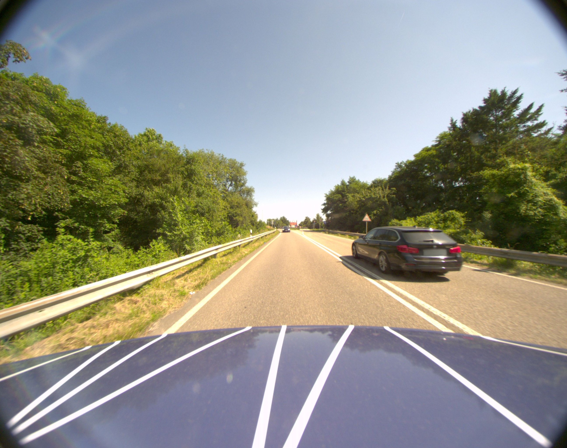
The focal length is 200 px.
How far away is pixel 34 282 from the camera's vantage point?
482 centimetres

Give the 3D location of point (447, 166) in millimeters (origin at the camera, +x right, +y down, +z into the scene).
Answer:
(24045, -8858, 29384)

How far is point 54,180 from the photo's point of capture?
31.2 ft

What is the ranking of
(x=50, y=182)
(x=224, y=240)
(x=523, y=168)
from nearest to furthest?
(x=50, y=182) → (x=523, y=168) → (x=224, y=240)

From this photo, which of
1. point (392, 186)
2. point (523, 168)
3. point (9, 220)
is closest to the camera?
point (9, 220)

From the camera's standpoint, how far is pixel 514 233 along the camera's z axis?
1292cm

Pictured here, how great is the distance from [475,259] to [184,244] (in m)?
12.4

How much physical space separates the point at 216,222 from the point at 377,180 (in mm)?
33051

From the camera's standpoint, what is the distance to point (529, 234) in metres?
12.7

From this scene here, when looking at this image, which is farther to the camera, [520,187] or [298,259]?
[520,187]

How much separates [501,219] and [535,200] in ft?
6.34

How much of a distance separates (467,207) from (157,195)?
32749 millimetres

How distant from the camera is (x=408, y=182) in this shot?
112 ft

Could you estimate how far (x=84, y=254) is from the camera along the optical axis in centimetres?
593

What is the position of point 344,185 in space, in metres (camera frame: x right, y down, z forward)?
(14.84, -10.14, 49.29)

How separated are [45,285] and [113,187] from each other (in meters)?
9.95

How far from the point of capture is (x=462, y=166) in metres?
27.3

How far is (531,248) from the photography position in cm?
1260

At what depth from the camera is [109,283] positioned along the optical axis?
5829mm

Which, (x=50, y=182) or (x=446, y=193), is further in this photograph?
(x=446, y=193)

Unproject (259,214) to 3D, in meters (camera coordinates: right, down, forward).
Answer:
(-7.48, -3.42, 58.64)

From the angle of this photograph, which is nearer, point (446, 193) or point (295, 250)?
point (295, 250)

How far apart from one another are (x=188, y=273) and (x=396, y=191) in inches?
1295
